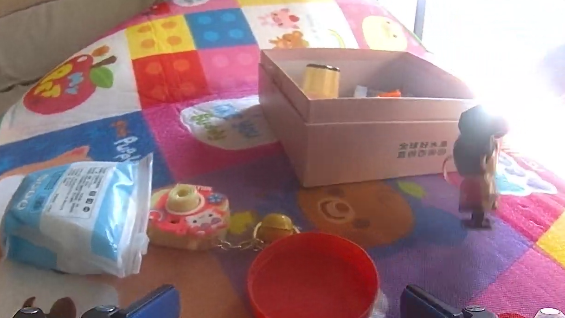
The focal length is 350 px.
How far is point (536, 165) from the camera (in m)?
0.311
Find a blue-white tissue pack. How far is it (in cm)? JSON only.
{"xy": [79, 217], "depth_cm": 16.4}
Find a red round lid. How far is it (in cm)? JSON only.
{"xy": [313, 289], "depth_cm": 15.8}
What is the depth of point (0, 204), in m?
0.228
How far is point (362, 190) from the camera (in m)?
0.259
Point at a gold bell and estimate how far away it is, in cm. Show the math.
Pixel: (276, 226)
Endpoints: (252, 235), (291, 220)
Apparent size = sqrt((291 - 252)**2 + (235 - 220)**2) = 42 px
Actual size ~ 2.5 cm
Depth = focal length * actual size / apparent size = 350 * 2.5 / 42 = 20.8 cm
